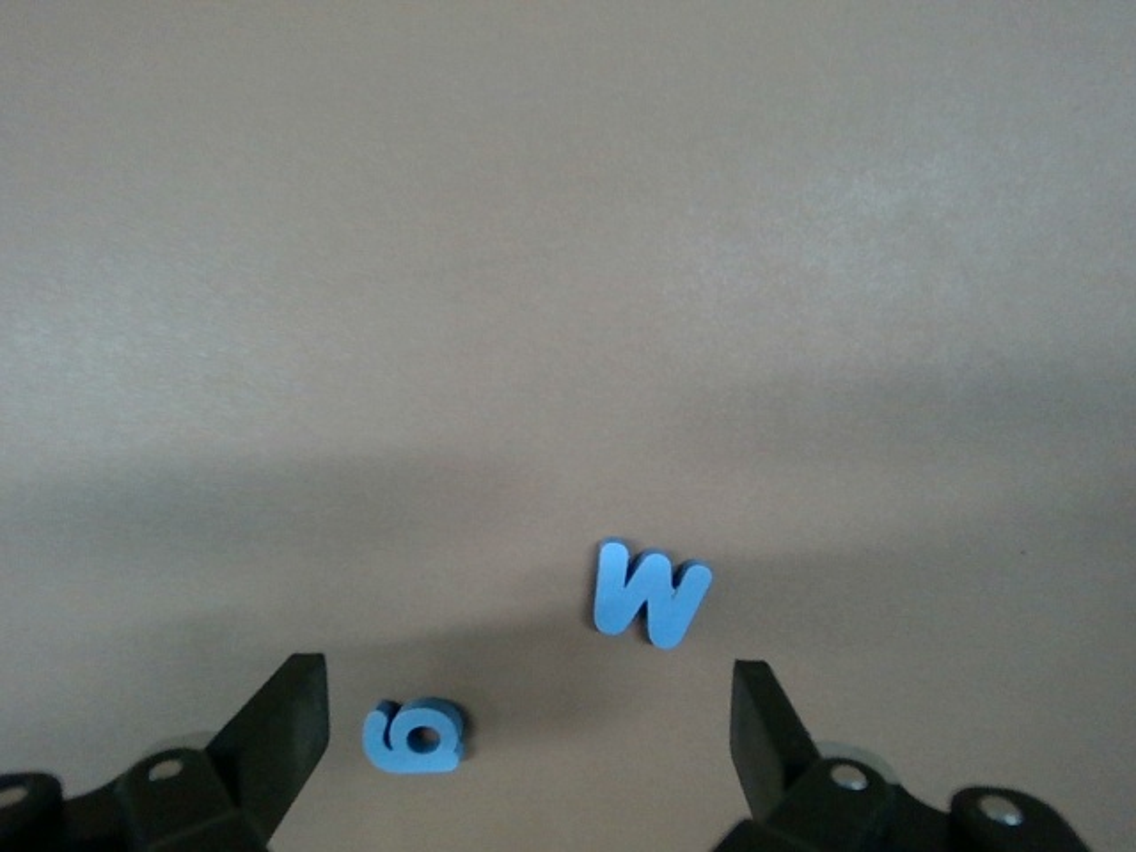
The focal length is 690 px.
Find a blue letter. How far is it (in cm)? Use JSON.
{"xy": [671, 595], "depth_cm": 23.3}
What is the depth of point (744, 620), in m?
0.24
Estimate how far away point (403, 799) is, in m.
0.25
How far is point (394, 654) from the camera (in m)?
0.24
